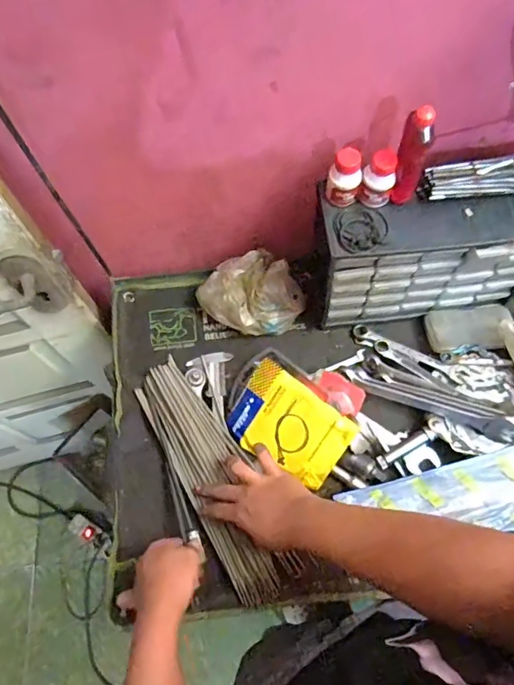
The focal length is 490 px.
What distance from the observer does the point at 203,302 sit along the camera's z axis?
0.762 metres

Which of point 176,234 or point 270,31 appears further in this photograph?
point 176,234

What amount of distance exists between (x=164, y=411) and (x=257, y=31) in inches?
19.56

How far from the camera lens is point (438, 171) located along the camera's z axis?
0.598 meters

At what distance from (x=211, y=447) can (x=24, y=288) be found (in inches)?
13.19

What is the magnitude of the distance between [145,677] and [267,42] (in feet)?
2.005

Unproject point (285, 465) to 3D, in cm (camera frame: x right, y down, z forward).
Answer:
(4.0, 17.1, 67.8)

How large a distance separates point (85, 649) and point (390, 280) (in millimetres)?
1244

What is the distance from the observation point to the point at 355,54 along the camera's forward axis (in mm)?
533

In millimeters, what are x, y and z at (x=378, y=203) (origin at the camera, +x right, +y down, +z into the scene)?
(151, -173, 612)

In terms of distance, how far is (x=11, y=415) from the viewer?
1.136 metres

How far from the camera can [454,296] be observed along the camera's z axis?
2.364ft

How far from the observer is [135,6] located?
46.1 cm

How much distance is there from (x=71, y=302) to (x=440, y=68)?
581 millimetres

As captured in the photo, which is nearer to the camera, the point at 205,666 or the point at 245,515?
the point at 245,515

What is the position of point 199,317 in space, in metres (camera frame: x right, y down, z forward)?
(-0.092, -0.041, 0.790)

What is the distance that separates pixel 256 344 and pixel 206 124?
1.090ft

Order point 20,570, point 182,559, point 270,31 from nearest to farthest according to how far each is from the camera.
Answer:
point 270,31, point 182,559, point 20,570

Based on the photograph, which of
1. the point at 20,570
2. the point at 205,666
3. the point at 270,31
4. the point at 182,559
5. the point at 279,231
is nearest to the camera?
the point at 270,31

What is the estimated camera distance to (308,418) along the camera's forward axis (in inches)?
26.54

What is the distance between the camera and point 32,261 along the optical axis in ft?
2.118

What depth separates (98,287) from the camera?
0.812 metres

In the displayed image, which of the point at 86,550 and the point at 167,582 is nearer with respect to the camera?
the point at 167,582
